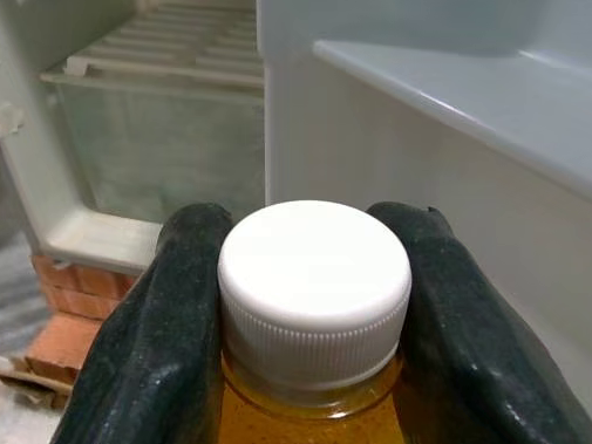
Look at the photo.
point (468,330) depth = 6.1 centimeters
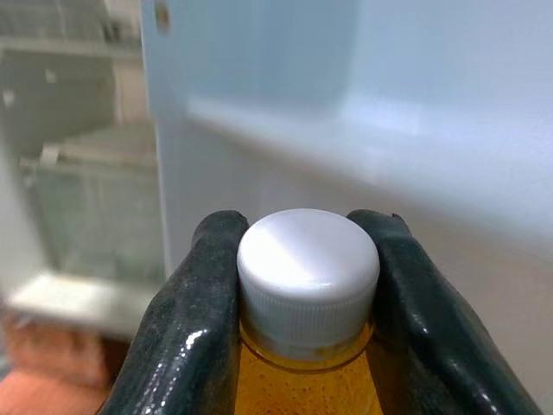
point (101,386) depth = 65.5 centimeters
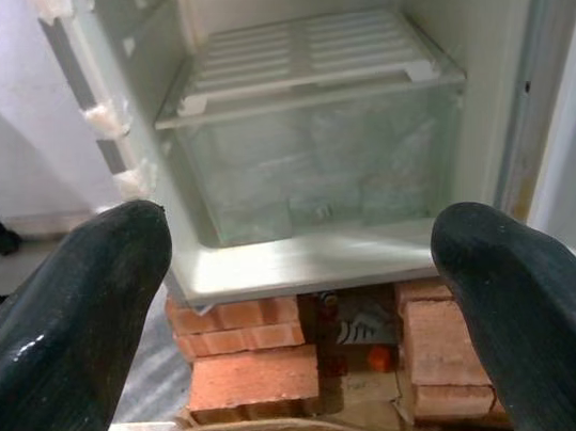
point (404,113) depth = 54.3 centimeters
